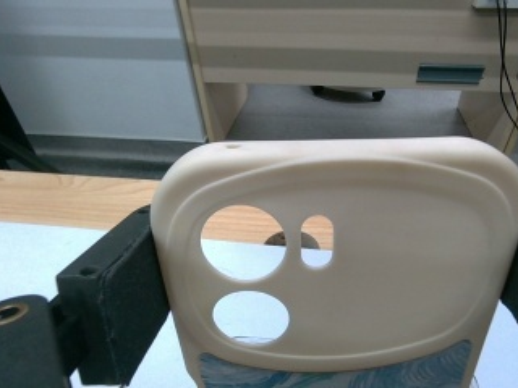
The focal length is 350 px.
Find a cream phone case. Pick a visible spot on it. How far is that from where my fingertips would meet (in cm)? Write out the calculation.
Where the fingertips would meet: at (329, 213), depth ≈ 11.2 cm
Cream phone case: at (340, 235), depth ≈ 7.8 cm
Forward = object depth − fingertip depth = 7.8 − 11.2 = -3.4 cm
Right of the fingertips ≈ 0.0 cm
Down from the fingertips ≈ 0.3 cm
Total distance = √(forward² + right² + down²) = √((-3.4)² + 0.0² + 0.3²) = 3.4 cm
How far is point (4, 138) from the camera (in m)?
1.240
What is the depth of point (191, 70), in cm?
128.7
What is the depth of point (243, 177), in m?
0.072
